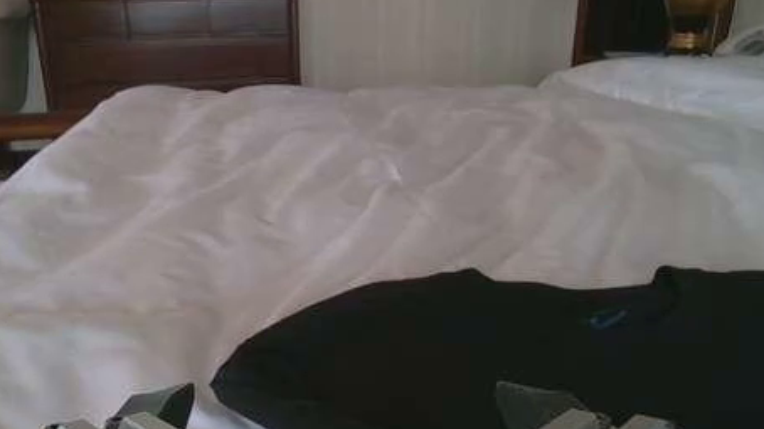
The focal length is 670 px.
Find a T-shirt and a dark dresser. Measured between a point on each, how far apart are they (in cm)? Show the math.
T-shirt: at (396, 365), depth: about 39.5 cm
Dark dresser: at (111, 37), depth: about 285.4 cm
Difference in the image plane: about 132.1 cm
Depth difference = 285.4 - 39.5 = 245.9 cm
Total distance = sqrt(difference in the image plane^2 + depth difference^2) = sqrt(132.1^2 + 245.9^2) = 279.1 cm
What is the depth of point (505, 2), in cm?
344.0
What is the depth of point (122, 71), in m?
2.90
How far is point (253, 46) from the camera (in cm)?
294.4
